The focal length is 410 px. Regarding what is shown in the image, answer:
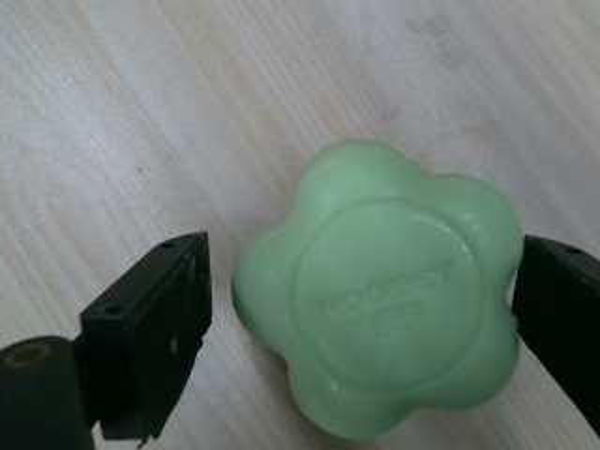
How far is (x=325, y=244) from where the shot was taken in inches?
3.25

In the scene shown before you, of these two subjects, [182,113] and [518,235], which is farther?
[182,113]

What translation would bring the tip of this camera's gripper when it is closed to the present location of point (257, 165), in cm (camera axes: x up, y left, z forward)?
(2.3, 2.7, 0.5)

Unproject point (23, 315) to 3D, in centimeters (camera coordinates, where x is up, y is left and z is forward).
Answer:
(-2.6, 8.0, 12.1)

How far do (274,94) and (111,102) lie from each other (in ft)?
0.15

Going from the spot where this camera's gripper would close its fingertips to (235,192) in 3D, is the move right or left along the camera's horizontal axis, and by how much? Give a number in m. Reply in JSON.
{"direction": "left", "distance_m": 0.033}

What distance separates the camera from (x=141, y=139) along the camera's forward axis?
11.8cm

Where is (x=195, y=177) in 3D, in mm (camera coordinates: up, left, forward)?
(14, 29, 118)

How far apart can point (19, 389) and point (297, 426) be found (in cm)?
8.1

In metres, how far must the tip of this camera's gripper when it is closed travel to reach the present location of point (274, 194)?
0.03

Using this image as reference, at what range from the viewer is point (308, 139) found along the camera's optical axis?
0.380ft

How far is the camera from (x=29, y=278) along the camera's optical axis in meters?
0.12

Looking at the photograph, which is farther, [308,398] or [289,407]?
[289,407]

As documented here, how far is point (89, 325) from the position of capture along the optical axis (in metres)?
0.06

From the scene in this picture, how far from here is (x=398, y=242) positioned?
81mm

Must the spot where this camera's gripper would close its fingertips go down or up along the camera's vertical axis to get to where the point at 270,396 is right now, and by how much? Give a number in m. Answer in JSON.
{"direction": "down", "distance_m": 0.043}

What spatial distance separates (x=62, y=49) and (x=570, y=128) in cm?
14.7

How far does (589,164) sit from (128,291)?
12.3 centimetres

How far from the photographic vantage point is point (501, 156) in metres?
0.11

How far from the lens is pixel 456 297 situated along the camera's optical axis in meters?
0.08

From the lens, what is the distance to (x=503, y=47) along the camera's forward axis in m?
0.11

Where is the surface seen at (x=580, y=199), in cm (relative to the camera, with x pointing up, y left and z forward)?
(0.7, -8.1, 11.3)

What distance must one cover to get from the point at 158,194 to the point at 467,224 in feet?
0.27

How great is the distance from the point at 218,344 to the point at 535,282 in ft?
0.28

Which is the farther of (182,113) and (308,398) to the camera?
(182,113)
